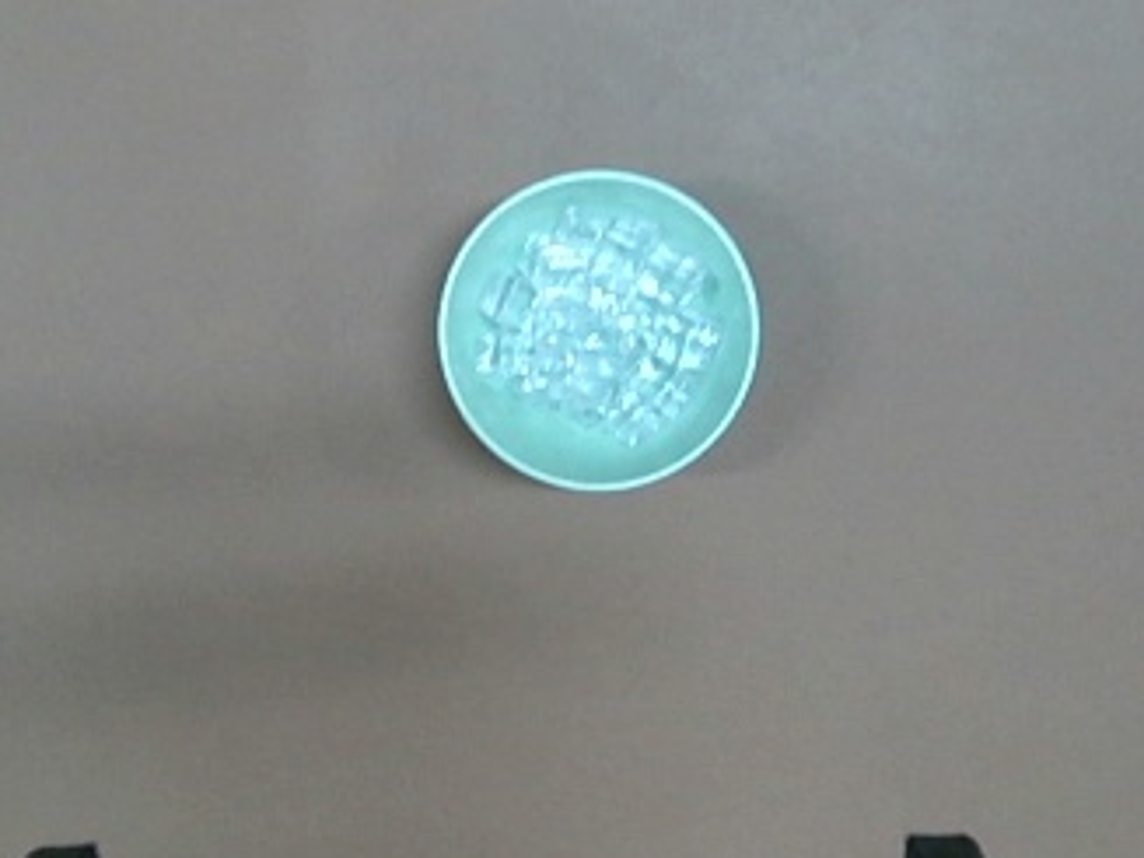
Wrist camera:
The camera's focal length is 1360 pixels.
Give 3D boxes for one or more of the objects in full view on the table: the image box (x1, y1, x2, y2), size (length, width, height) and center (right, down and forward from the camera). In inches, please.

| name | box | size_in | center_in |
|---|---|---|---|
| mint green bowl | [437, 172, 759, 490] | [5.4, 5.3, 1.5] | [0.5, -1.8, 23.7] |

